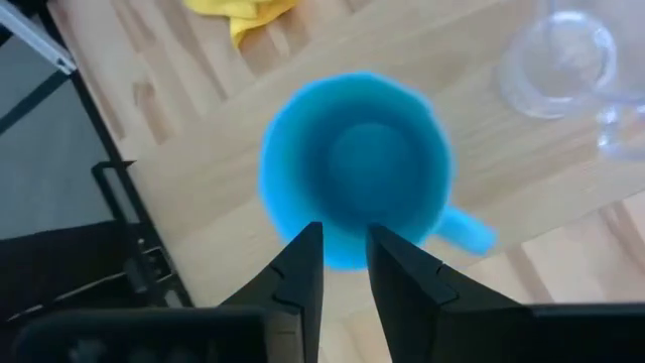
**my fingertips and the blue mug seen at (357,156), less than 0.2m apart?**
Yes.

